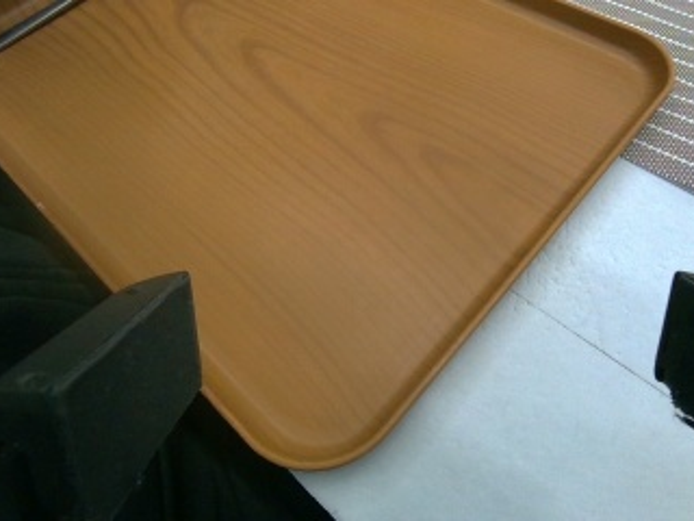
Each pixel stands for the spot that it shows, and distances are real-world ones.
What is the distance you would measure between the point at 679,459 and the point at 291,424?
0.14 metres

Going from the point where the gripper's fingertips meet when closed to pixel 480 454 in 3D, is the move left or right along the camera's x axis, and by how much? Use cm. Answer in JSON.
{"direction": "right", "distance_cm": 3.0}

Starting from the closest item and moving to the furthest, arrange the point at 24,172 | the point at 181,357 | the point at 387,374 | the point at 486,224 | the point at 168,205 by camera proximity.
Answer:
the point at 181,357
the point at 387,374
the point at 486,224
the point at 168,205
the point at 24,172

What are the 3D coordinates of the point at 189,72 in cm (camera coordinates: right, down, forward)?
(-9.1, -10.9, 28.1)

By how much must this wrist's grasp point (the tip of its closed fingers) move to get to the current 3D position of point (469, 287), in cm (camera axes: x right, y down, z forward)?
(3.3, 0.5, 7.8)

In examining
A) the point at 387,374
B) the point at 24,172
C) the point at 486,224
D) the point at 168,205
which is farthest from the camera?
the point at 24,172

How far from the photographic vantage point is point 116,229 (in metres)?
0.23

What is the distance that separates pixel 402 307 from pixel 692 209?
0.440 ft

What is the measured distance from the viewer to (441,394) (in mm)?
175

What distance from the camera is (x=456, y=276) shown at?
0.19 metres

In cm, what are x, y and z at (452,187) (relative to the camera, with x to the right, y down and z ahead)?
(4.9, -3.3, 21.4)

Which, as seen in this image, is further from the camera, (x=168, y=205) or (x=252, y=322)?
(x=168, y=205)

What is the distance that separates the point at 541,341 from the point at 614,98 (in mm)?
133

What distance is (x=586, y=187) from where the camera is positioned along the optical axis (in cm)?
19.4

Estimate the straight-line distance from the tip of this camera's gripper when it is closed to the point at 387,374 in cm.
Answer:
7.6

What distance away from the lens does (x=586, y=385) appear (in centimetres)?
16.8

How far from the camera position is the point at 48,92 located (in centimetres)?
29.0

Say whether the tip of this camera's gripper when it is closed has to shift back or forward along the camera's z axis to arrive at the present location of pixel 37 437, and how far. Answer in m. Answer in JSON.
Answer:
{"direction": "back", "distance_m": 0.052}

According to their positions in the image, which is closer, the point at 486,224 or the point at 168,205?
the point at 486,224

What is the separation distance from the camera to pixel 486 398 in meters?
0.17

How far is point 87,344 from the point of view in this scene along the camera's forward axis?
67 mm

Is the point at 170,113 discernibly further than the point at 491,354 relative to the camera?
Yes

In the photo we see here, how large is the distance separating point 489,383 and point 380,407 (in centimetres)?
4.2

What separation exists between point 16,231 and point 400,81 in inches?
9.61

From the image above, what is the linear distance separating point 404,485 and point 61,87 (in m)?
0.29

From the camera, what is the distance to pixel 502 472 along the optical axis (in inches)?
6.26

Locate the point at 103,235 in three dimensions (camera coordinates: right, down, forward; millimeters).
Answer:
(-115, -12, 231)
